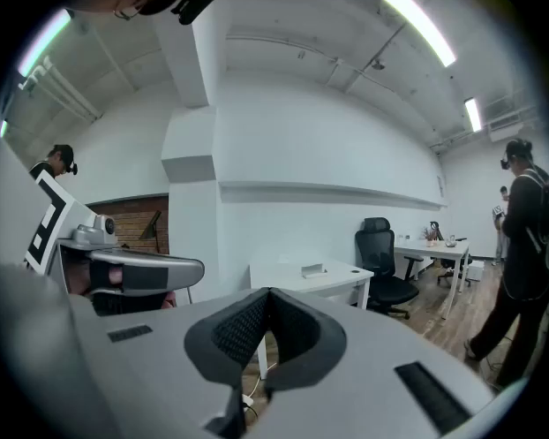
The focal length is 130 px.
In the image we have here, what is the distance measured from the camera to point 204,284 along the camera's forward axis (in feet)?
2.890

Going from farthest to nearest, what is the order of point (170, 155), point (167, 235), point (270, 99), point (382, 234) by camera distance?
1. point (382, 234)
2. point (270, 99)
3. point (167, 235)
4. point (170, 155)

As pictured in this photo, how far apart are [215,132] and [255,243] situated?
990 millimetres

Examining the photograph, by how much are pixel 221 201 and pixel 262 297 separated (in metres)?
1.159

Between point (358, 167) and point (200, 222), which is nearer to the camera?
point (200, 222)

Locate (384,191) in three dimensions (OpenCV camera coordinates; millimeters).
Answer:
(1331, -345, 1335)

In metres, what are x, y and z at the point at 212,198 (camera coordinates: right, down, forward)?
(-0.467, -0.160, 0.943)

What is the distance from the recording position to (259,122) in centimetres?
108.7

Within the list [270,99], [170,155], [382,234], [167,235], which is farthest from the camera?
[382,234]

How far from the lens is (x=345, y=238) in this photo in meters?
1.349

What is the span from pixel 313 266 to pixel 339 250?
2.102 feet

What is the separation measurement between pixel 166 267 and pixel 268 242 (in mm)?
1119

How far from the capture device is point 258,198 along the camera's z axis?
1.201 meters

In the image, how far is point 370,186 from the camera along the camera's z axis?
1.286m

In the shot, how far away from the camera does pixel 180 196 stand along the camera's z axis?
35.28 inches

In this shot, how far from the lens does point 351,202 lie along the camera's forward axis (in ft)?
4.578

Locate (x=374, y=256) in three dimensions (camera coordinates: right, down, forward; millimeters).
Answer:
(1106, 407, 1243)

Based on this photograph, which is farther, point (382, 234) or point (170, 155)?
point (382, 234)

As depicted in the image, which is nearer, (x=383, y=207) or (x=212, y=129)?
(x=212, y=129)

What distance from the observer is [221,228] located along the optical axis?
1.054 meters

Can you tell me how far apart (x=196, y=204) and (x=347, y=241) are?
1.498 meters

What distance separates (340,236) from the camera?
1338 mm

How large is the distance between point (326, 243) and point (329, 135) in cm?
114.4
